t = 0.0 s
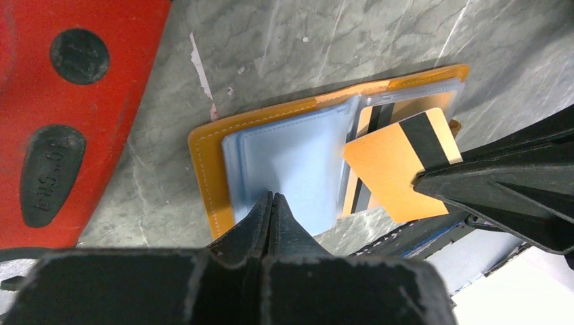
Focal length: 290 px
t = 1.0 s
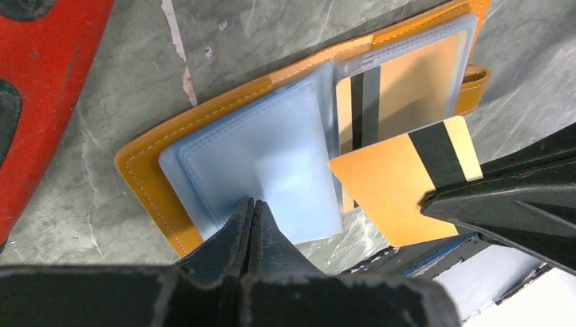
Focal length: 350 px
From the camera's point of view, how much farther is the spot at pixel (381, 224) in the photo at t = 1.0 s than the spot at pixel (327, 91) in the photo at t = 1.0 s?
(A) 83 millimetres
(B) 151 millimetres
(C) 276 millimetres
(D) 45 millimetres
D

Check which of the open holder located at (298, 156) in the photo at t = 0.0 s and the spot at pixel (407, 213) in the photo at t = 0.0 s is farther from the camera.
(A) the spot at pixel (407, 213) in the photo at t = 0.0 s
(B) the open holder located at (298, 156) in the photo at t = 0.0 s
A

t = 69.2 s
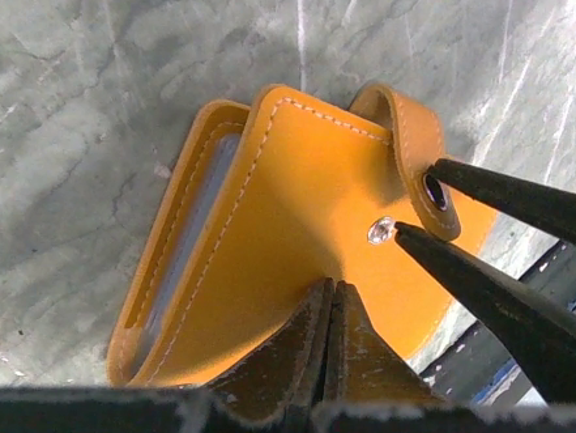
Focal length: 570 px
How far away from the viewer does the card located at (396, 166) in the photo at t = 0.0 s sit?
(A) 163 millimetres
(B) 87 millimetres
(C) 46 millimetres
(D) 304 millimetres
A

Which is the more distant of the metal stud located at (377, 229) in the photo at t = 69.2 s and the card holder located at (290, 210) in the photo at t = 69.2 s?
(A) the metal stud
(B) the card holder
A

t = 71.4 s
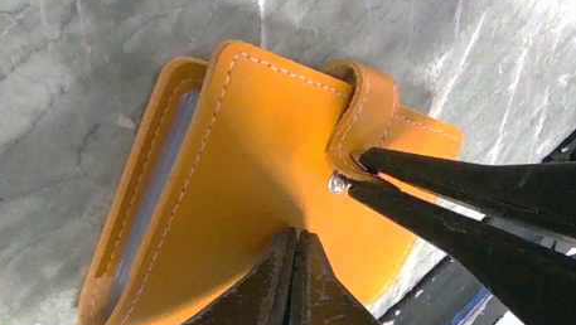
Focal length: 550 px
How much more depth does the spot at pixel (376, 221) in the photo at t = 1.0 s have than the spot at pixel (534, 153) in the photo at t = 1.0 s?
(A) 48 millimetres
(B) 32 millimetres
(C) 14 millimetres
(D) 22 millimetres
B

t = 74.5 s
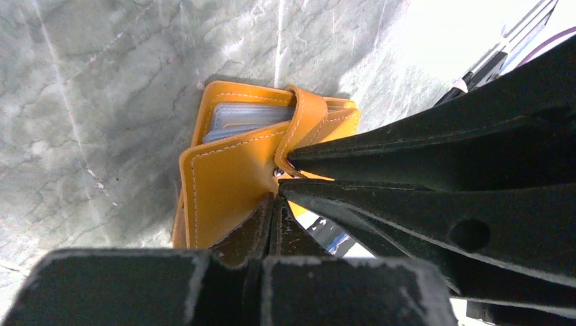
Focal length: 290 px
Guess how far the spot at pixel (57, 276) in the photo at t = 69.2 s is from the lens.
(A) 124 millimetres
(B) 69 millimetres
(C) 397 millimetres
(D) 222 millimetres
A

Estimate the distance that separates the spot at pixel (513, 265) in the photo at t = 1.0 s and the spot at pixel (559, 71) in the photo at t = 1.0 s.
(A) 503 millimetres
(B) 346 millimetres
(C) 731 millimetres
A

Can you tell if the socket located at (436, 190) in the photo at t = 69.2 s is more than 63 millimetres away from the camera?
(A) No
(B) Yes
B

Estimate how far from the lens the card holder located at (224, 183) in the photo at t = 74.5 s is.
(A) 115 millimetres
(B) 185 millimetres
A

